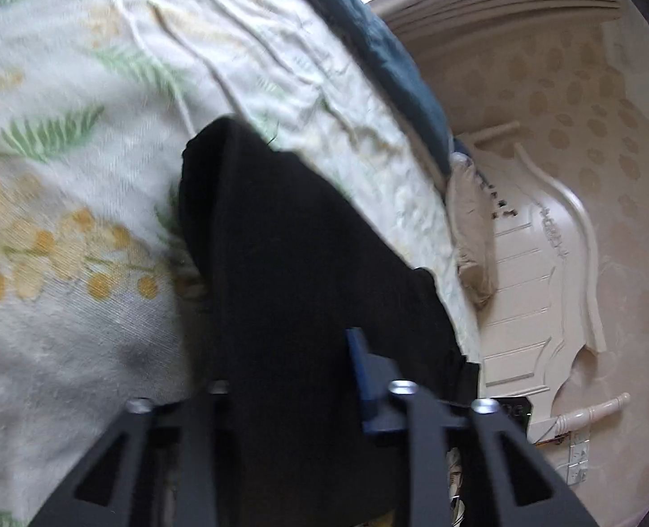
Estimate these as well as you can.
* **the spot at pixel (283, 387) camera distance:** 8.6 centimeters
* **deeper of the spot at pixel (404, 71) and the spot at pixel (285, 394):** The spot at pixel (404, 71)
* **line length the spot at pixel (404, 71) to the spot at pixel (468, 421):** 86.8 centimeters
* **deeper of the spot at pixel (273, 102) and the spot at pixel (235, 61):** The spot at pixel (273, 102)
